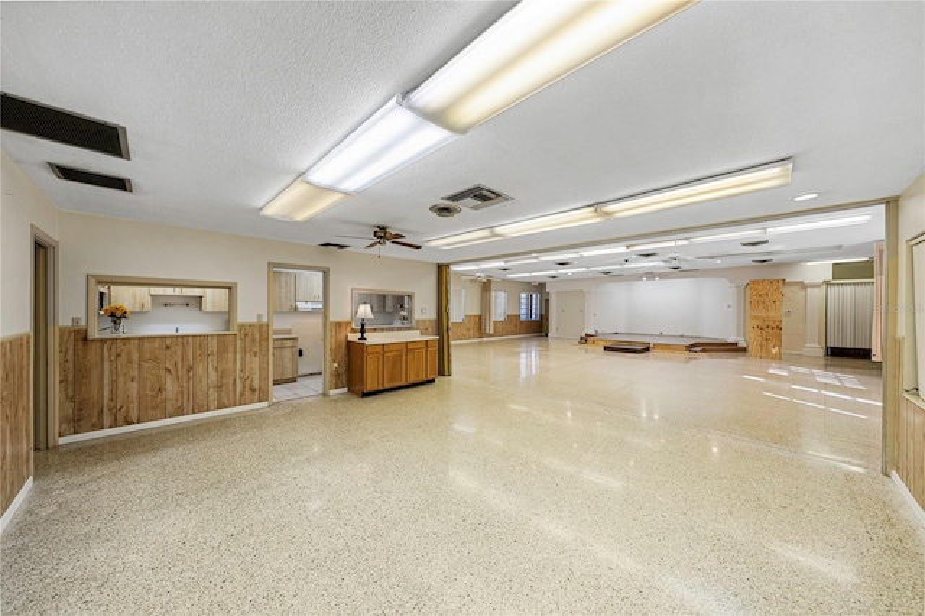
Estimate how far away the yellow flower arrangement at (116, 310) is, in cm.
411.7
